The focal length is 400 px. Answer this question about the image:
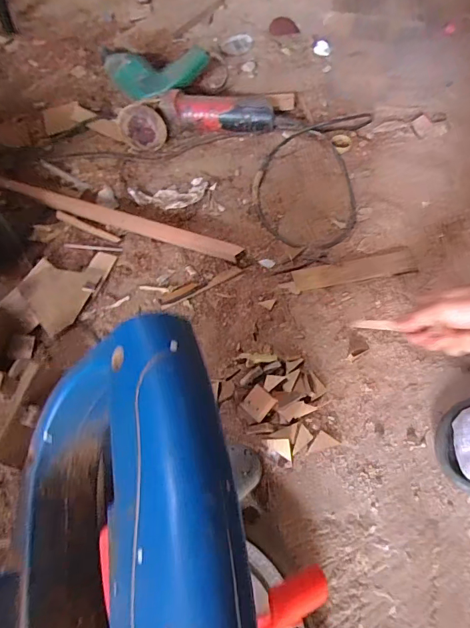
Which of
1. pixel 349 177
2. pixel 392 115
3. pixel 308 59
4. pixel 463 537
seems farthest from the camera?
pixel 308 59

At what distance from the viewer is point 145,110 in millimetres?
710

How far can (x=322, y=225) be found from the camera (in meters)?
0.654

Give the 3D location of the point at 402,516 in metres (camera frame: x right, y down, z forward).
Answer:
(0.186, 0.224, 0.439)

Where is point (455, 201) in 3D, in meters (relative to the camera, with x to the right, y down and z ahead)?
(0.369, -0.188, 0.662)

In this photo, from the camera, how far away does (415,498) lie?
1.461 ft

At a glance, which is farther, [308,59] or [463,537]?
[308,59]

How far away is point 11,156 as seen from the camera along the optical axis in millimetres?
756

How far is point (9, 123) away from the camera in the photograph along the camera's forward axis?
2.661 feet

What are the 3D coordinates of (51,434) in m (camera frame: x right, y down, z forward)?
(-0.084, 0.055, 0.181)

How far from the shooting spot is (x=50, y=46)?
0.939 m

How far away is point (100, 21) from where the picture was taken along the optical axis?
1001 mm

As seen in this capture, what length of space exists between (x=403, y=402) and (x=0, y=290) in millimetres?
609

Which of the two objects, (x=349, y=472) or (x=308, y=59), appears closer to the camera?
(x=349, y=472)

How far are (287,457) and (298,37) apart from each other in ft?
3.044

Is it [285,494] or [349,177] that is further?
[349,177]

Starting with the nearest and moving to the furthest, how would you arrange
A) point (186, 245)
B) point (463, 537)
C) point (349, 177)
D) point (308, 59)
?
point (463, 537) < point (186, 245) < point (349, 177) < point (308, 59)

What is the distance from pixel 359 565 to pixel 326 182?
0.570 meters

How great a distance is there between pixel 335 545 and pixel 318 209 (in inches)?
19.33

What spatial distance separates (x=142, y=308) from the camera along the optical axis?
0.597m

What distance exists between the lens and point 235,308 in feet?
1.914

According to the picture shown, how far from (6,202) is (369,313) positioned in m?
0.639

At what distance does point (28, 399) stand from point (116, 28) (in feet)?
3.084
